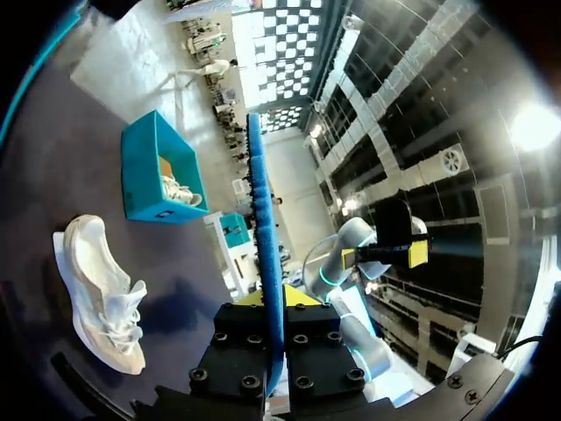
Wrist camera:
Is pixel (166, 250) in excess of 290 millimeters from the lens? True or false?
True
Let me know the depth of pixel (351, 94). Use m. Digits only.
5.720
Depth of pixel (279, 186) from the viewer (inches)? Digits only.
332.3
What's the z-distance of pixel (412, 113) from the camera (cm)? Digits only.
393.5
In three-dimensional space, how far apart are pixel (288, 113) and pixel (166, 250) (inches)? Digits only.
381.7
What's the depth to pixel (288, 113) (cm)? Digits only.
857.3
